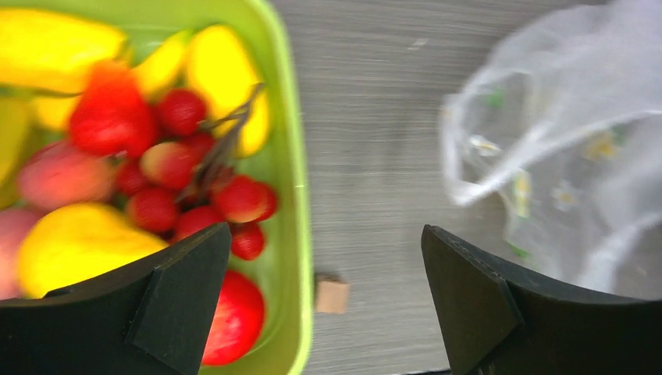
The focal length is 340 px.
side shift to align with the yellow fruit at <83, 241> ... 16.6 centimetres to the left.
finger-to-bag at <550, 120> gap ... 19.4 centimetres.
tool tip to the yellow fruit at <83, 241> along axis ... 3.8 centimetres.
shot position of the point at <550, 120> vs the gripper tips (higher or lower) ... Higher.
